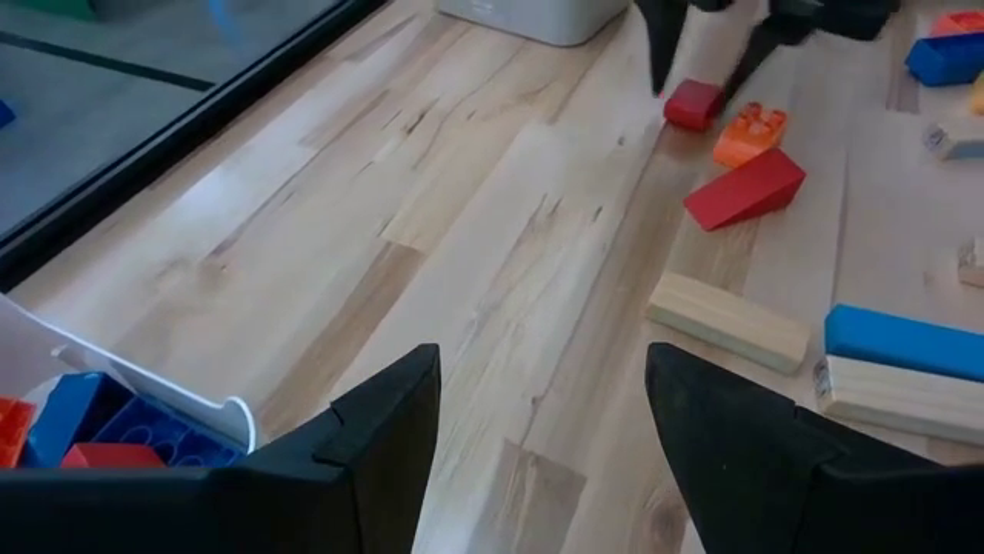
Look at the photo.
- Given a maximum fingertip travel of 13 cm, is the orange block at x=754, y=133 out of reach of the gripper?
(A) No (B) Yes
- (B) Yes
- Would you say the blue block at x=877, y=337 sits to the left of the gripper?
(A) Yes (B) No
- (B) No
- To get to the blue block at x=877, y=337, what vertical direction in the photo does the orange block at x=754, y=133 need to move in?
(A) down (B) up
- (A) down
